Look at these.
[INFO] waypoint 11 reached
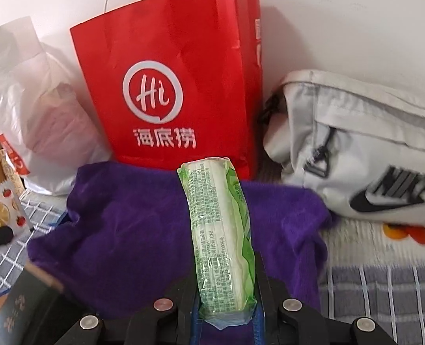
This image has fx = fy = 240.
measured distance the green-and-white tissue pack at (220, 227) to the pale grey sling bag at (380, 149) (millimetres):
228
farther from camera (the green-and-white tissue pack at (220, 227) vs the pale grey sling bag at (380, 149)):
pale grey sling bag
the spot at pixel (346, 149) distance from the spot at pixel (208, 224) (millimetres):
217
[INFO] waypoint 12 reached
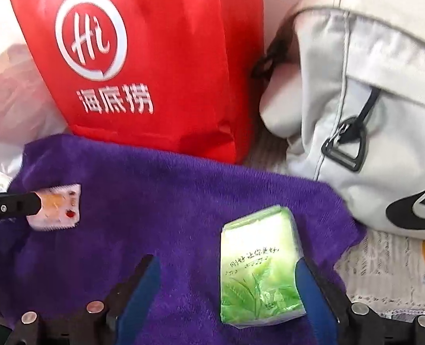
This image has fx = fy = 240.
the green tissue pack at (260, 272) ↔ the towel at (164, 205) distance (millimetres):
114
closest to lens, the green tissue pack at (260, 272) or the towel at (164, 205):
green tissue pack
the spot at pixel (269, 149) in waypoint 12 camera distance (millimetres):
254
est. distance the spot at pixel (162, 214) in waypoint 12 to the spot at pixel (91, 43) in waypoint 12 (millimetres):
163
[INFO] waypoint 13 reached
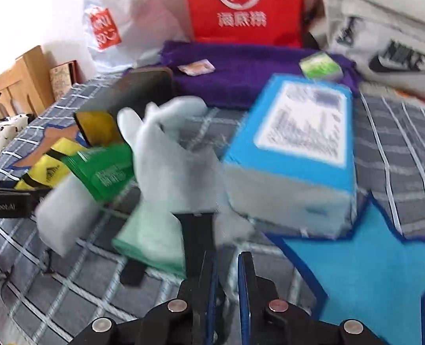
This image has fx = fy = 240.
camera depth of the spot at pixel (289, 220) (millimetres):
171
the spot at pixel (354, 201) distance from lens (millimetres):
184
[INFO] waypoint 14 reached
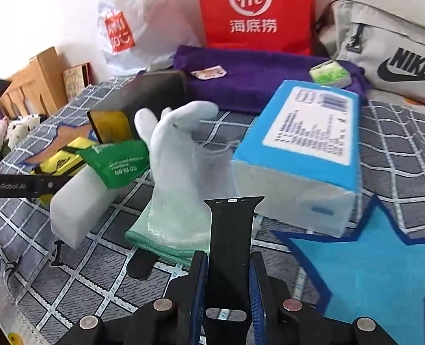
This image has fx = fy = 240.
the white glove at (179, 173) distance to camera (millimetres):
189
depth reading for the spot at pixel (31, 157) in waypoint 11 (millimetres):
304
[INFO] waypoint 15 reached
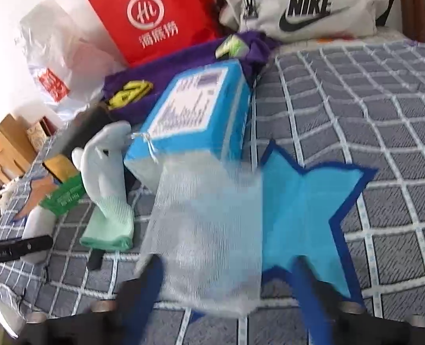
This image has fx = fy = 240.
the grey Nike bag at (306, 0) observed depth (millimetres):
340
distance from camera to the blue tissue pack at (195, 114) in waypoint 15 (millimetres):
209
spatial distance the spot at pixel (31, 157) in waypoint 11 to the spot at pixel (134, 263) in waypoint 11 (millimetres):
237
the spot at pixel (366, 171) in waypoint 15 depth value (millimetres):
164
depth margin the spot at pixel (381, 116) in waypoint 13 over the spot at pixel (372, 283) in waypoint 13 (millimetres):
144
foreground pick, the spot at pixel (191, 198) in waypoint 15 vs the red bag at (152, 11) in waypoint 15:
spot at pixel (191, 198) in waypoint 15
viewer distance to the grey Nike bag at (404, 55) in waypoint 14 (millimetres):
296
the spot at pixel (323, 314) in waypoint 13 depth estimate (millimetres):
123
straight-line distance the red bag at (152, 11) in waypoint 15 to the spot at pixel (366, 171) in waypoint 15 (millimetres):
494
